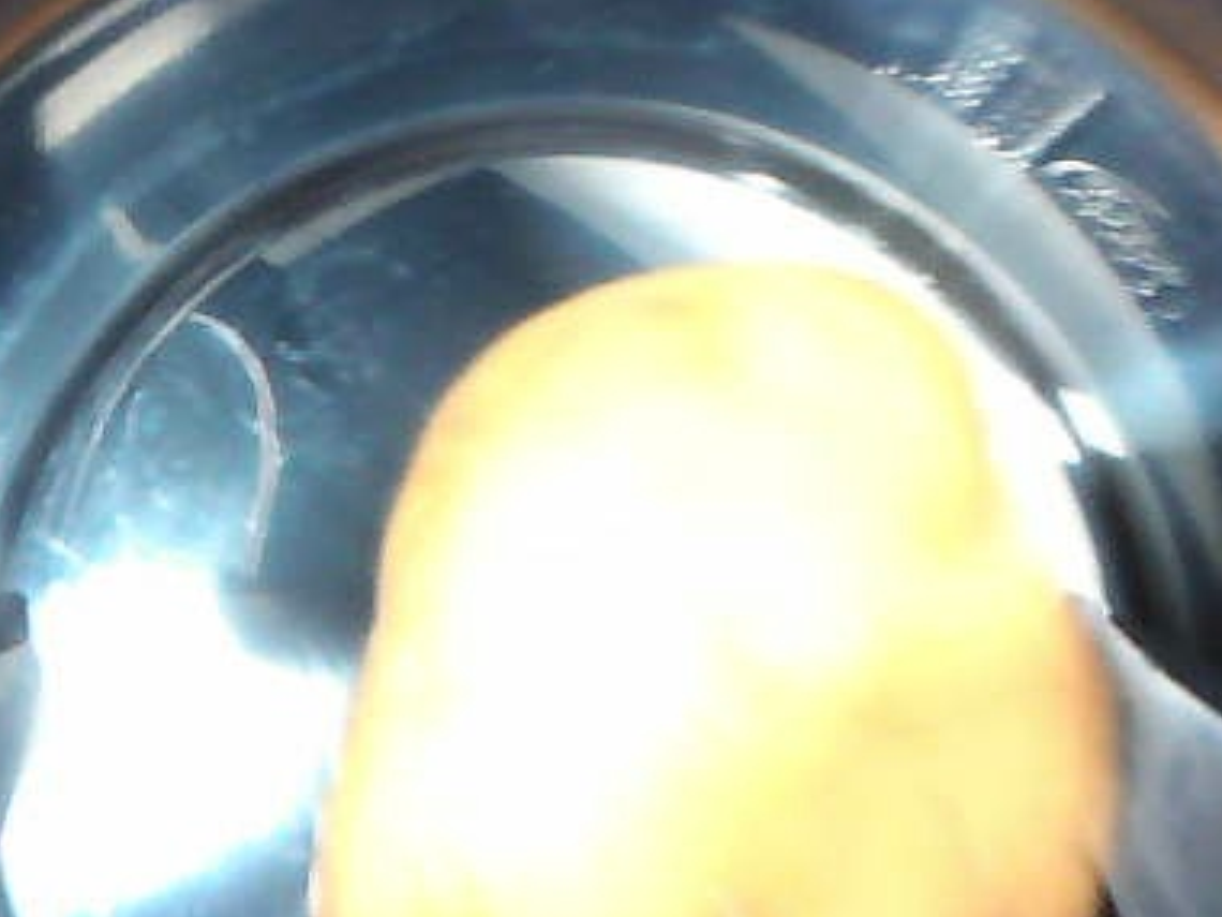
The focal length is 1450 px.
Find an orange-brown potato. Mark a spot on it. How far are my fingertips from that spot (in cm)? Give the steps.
Where the fingertips would meet: at (551, 632), depth ≈ 13.4 cm
Orange-brown potato: at (731, 751), depth ≈ 9.6 cm
Forward = object depth − fingertip depth = 9.6 − 13.4 = -3.8 cm
Right of the fingertips ≈ 1.2 cm
Down from the fingertips ≈ 0.1 cm
Straight-line distance = √(forward² + right² + down²) = √((-3.8)² + 1.2² + 0.1²) = 4.0 cm
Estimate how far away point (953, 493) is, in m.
0.107
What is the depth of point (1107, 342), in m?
0.151
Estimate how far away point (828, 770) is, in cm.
9.7
